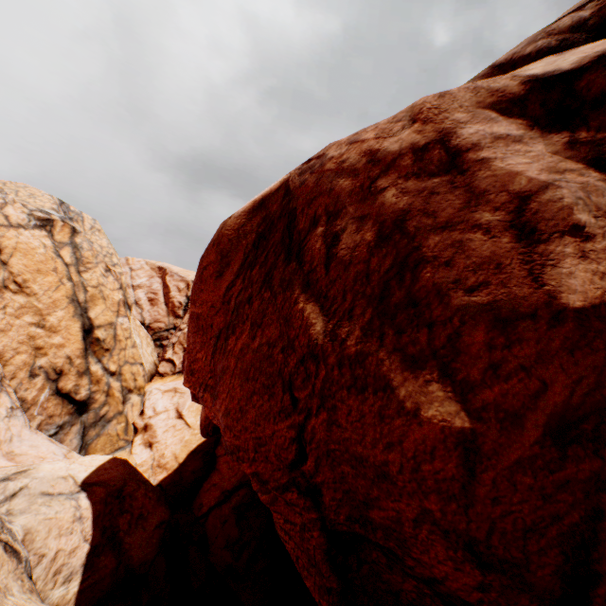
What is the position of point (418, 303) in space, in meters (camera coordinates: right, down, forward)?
(1.58, 0.01, 4.13)

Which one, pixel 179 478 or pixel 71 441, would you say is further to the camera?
pixel 179 478

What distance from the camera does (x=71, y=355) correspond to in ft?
66.2

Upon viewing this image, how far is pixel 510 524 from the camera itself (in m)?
3.40

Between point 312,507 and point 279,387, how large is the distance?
2479 millimetres

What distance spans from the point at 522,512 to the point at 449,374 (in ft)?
5.29

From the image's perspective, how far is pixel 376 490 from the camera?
14.6 feet

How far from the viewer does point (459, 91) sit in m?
5.25

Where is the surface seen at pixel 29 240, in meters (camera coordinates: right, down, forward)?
(-16.97, -3.85, 18.83)

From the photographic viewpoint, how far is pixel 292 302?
545 cm

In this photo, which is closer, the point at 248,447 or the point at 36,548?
the point at 248,447

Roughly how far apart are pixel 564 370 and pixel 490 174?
8.87ft

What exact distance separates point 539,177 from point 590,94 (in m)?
1.61

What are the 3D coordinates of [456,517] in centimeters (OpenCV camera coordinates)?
(182, 254, 359)

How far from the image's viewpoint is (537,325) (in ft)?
11.0

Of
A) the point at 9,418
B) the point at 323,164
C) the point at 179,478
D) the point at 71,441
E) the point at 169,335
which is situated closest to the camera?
the point at 323,164

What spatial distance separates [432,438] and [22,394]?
22.1m

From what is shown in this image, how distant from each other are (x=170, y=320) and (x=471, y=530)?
41.2 metres

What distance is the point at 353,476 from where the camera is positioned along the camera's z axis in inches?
192

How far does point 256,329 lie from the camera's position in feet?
19.9

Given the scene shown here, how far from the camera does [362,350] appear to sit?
442cm

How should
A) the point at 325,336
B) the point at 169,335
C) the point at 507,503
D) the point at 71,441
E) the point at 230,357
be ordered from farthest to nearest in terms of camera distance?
the point at 169,335 > the point at 71,441 > the point at 230,357 > the point at 325,336 > the point at 507,503

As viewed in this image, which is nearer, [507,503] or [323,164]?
[507,503]
